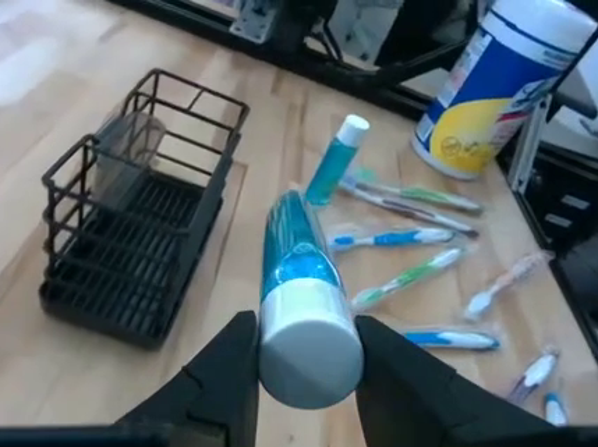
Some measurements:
Suppose the small teal bottle at (345,145) were placed in the white cap at (310,346)'s spot. Would it appear smaller in the camera image than it does now?
No.
Would the white cap at (310,346) need a longer hook than the small teal bottle at (345,145) to pull it in to the camera?
No.
If a gradient fades the image to black at its bottom edge, which of the small teal bottle at (345,145) or the white cap at (310,346) would be dimmed more?
The white cap.
